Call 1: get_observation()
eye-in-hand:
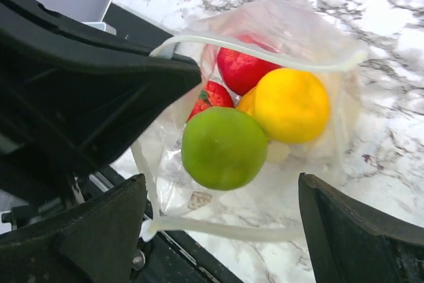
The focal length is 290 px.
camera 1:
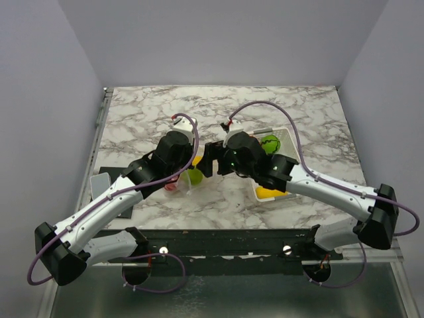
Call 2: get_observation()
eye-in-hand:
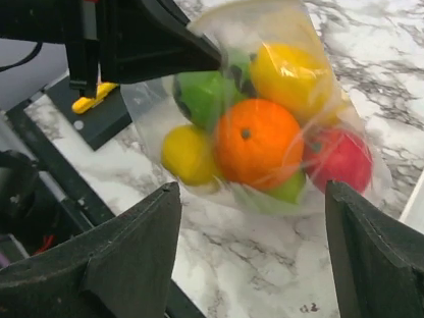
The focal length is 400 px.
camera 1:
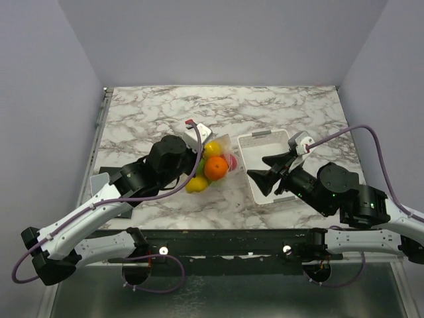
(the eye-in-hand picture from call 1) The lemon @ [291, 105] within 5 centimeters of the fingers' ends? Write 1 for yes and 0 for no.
0
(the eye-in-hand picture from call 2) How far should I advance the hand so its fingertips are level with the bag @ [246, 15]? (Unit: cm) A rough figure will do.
Ignoring sideways offset, the bag @ [246, 15] is ahead of the fingertips along the tool axis by 18 centimeters.
